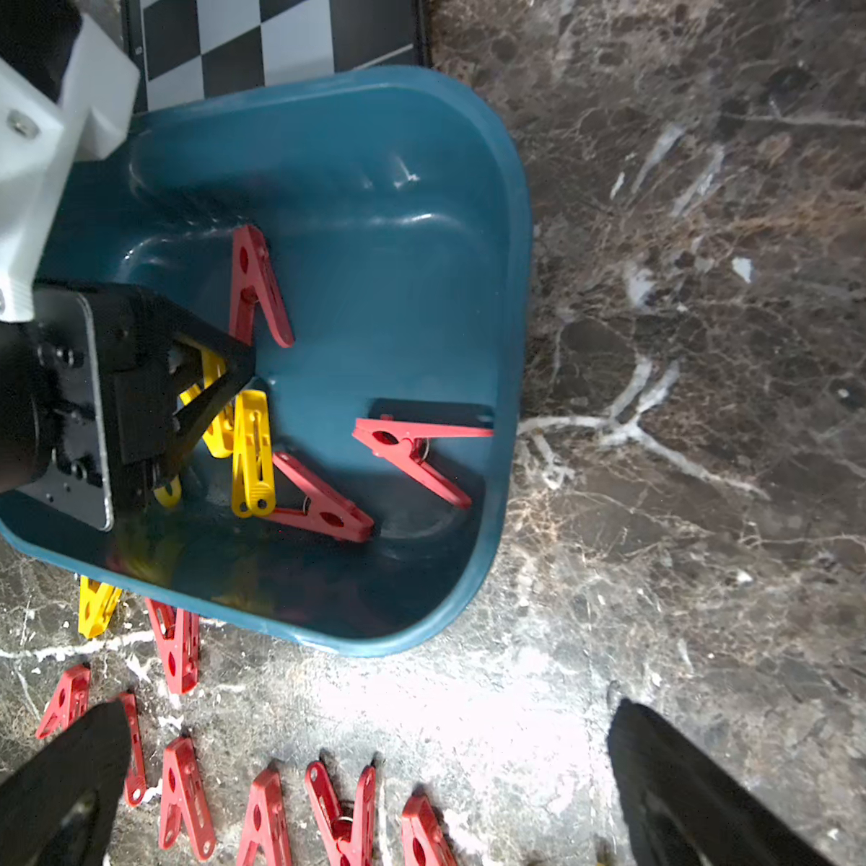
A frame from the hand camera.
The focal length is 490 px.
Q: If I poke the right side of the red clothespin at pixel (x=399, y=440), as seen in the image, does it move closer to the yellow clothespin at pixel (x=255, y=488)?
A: Yes
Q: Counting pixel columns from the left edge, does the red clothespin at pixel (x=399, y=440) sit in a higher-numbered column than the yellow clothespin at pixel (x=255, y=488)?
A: Yes
